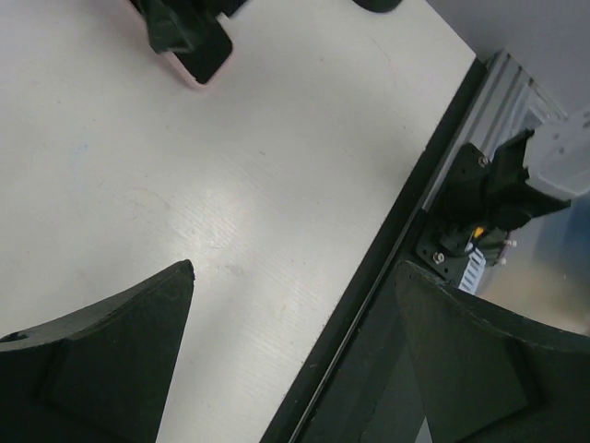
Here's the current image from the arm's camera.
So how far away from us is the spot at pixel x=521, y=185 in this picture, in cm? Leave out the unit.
34.9
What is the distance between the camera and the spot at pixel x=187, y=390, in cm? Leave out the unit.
33.4
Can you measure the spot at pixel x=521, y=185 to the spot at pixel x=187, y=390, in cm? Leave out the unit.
37.4
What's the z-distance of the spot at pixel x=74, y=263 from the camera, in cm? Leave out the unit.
31.5
